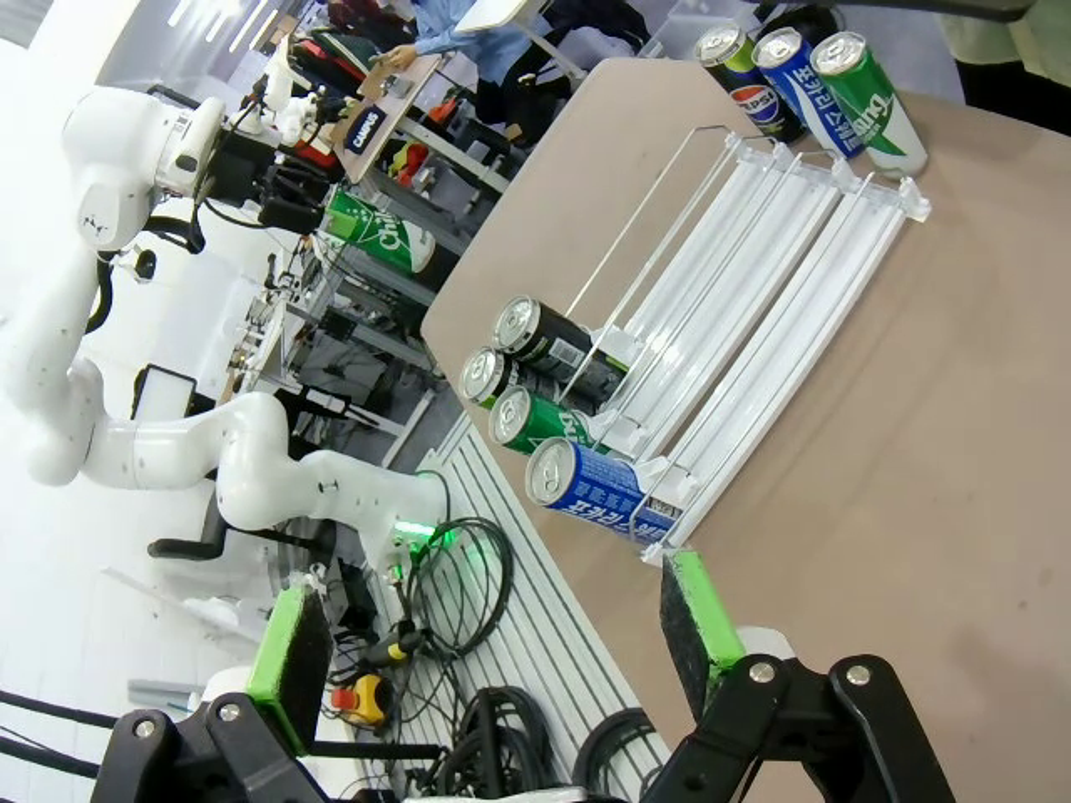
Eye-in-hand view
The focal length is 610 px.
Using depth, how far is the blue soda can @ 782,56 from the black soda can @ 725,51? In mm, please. I'd say 67 millimetres.
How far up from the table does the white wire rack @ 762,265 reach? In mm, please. It's 46 millimetres tall.
